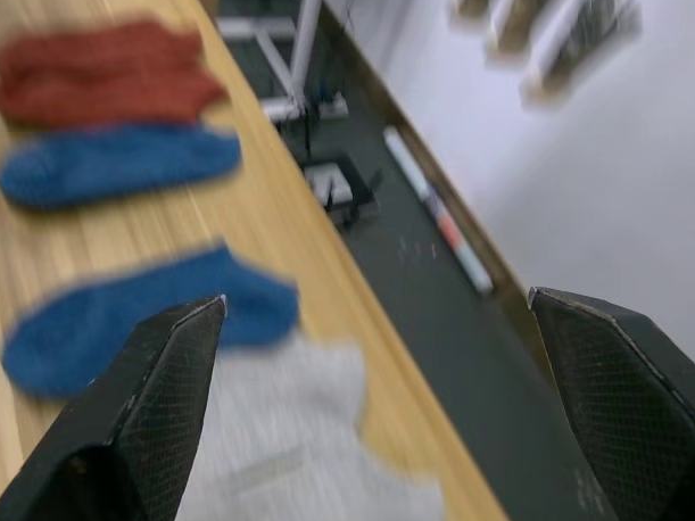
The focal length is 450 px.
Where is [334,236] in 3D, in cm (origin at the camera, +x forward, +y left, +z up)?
(40.0, 1.2, 2.2)

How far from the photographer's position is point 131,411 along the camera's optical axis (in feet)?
0.197

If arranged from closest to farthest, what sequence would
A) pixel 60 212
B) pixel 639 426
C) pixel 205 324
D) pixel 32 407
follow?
pixel 639 426
pixel 205 324
pixel 32 407
pixel 60 212

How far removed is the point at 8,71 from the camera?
0.379 metres

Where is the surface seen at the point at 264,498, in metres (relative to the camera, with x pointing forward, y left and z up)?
(0.251, 0.048, -0.136)

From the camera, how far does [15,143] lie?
0.362 meters

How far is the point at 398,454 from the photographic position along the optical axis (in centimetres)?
29.3

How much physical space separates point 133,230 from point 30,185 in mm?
79

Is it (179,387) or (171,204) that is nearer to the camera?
(179,387)

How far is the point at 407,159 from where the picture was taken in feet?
4.448

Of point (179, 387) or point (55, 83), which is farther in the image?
point (55, 83)

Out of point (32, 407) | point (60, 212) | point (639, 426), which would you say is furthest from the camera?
point (60, 212)

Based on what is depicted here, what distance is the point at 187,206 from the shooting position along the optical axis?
1.233 ft

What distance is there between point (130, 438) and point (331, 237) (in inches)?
13.51

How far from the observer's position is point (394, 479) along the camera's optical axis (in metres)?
0.277

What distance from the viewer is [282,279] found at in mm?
358

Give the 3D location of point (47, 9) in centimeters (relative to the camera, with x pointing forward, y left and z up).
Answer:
(48.6, 33.9, 28.3)

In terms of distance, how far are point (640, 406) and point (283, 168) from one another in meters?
0.397

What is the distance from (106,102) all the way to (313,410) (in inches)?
13.15

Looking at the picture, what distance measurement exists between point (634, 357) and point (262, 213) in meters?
0.351

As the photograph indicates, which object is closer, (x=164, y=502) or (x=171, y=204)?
(x=164, y=502)

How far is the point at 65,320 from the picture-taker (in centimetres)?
28.0
